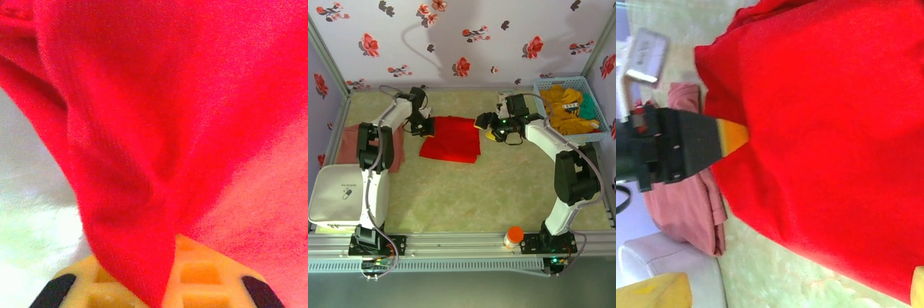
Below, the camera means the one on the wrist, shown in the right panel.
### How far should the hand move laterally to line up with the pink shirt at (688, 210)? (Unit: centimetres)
left 16.4 centimetres

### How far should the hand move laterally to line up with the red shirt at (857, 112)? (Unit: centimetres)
right 3.8 centimetres

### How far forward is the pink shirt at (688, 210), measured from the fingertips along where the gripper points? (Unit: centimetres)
33.5 centimetres

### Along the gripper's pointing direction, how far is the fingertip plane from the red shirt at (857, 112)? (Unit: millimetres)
127 millimetres

